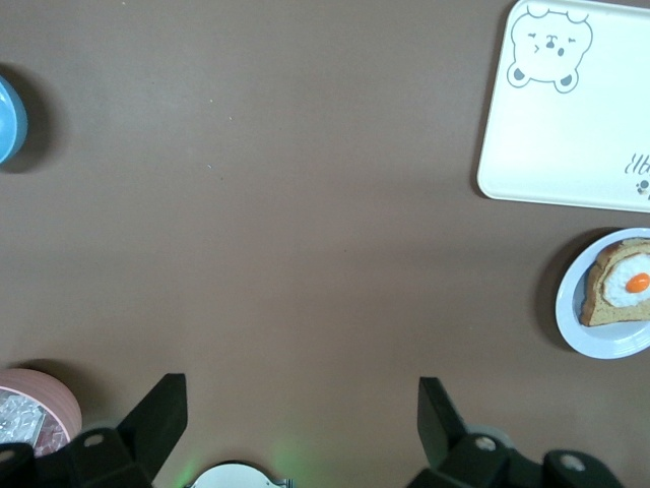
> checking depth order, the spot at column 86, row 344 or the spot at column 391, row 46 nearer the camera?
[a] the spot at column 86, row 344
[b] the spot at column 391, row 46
[b]
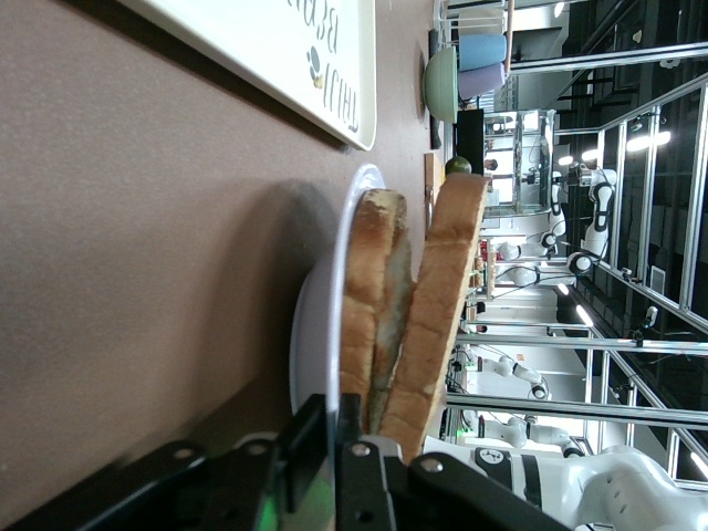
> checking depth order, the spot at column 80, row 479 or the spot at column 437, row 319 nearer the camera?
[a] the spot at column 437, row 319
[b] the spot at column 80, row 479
[b]
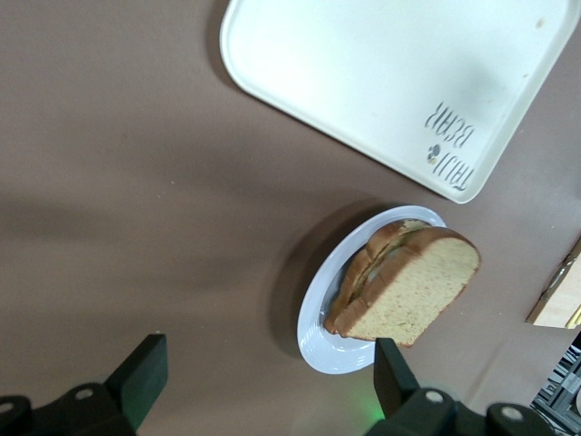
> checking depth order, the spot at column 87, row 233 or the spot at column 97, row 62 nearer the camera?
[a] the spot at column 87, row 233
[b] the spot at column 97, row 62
[b]
